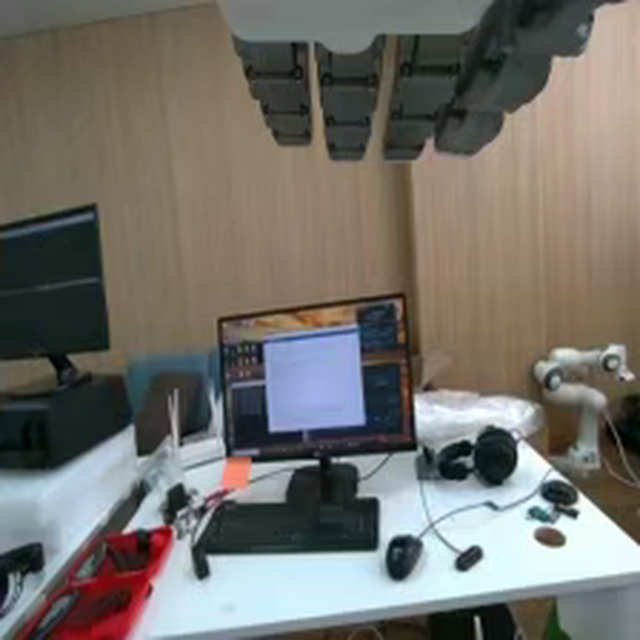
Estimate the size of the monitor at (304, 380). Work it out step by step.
Physical size ≈ 51.8 cm
Edges: (225, 386), (410, 373)
Apparent size = √((410 − 225)² + (386 − 373)²) = 185 px
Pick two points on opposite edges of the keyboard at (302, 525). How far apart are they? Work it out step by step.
Physical size ≈ 42.9 cm
Edges: (206, 528), (378, 524)
Apparent size = √((378 − 206)² + (528 − 524)²) = 172 px
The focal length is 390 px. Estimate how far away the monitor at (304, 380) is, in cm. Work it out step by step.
Distance = focal length × physical size / apparent size = 390 × 51.8 / 185 = 109.2 cm
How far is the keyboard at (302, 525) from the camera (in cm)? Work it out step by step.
Distance = focal length × physical size / apparent size = 390 × 42.9 / 172 = 97.3 cm
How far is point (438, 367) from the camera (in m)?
2.239
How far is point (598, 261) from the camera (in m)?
2.484
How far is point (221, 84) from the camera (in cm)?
254.8
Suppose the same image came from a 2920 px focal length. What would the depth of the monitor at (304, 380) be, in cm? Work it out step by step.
Distance = focal length × physical size / apparent size = 2920 × 51.8 / 185 = 817.6 cm
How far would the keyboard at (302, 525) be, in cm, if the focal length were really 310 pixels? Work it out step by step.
Distance = focal length × physical size / apparent size = 310 × 42.9 / 172 = 77.3 cm
